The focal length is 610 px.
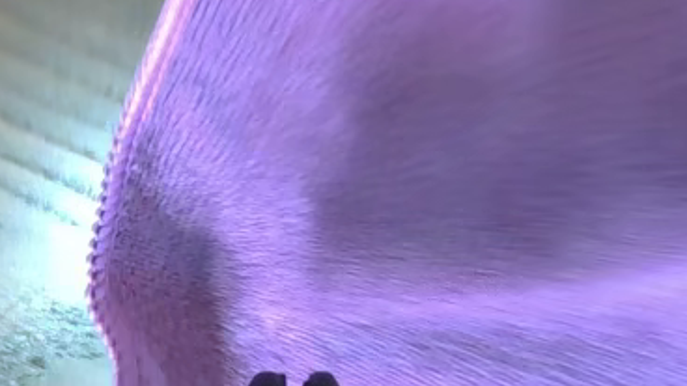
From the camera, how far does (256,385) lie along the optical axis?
8.6 centimetres

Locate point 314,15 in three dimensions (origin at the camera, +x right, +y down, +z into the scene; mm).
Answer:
(-6, -35, 119)

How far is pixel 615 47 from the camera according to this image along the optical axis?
0.122 meters

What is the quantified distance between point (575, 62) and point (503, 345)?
0.062 meters

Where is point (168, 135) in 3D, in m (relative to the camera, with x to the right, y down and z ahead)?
(-0.037, -0.012, 0.124)

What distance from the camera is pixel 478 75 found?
12.2 cm

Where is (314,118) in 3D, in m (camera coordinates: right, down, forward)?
(-0.006, -0.015, 0.124)

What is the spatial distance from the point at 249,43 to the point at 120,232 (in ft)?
0.163

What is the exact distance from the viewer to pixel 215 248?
0.427ft

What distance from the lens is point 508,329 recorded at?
13.6cm

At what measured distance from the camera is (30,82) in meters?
0.124

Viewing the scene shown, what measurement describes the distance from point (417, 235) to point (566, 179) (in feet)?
0.105

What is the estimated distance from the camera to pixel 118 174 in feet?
0.415

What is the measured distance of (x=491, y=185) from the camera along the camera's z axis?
0.128 meters

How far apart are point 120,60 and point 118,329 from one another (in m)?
0.060

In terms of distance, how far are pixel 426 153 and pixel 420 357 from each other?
4.6 cm

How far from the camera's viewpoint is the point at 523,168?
127 millimetres
